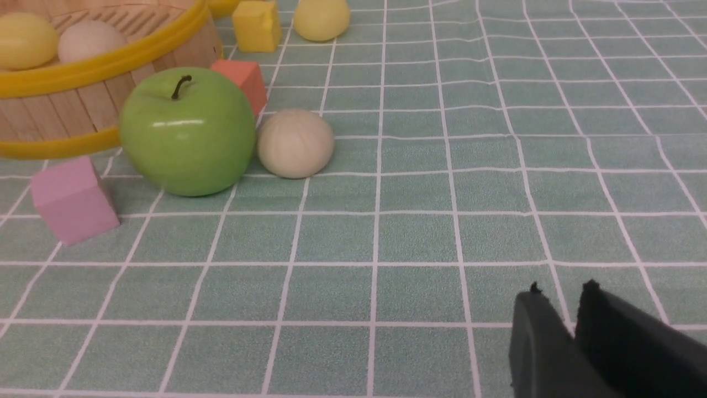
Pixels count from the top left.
pixel (485, 276) ↔ the cream-white bun at (295, 143) distance (m)	0.149
which nearer the cream-white bun at (295, 143) vs pixel (681, 308)	pixel (681, 308)
farther from camera (pixel (550, 335) vs pixel (127, 200))	pixel (127, 200)
range to pixel (485, 276) (m)	0.271
